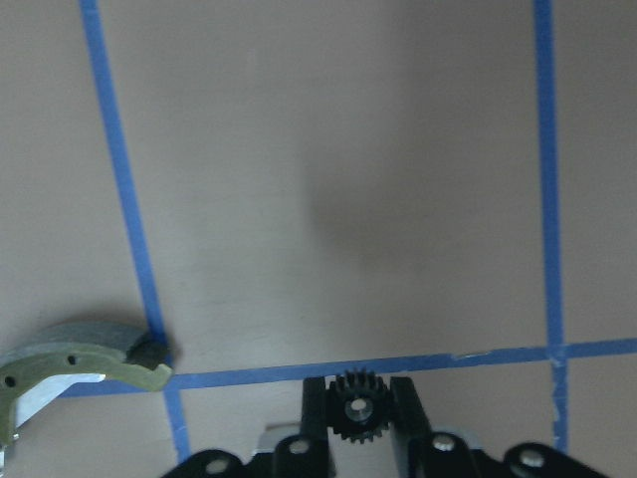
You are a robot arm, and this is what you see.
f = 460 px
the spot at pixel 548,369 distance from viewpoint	27.8 cm
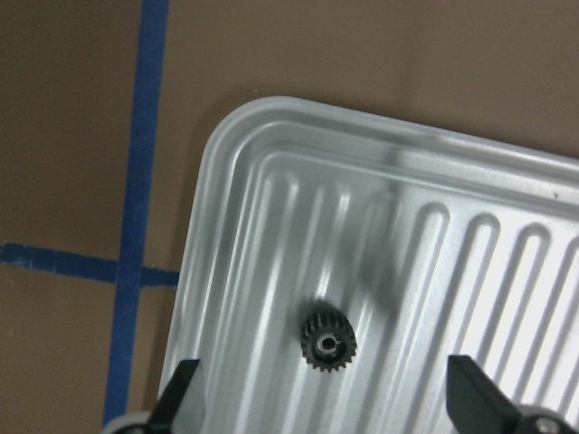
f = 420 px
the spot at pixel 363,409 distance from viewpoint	17.9 cm
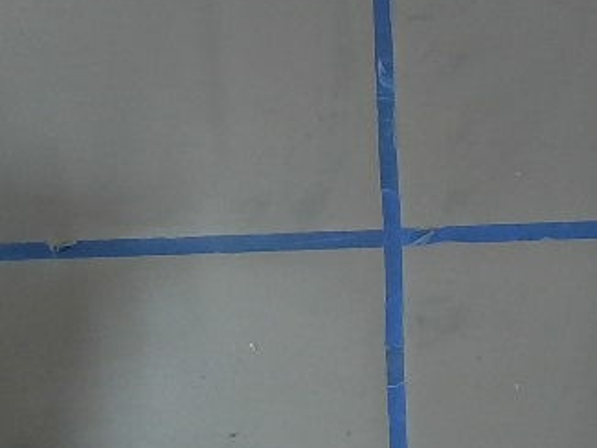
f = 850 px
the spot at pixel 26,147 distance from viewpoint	48.8 cm
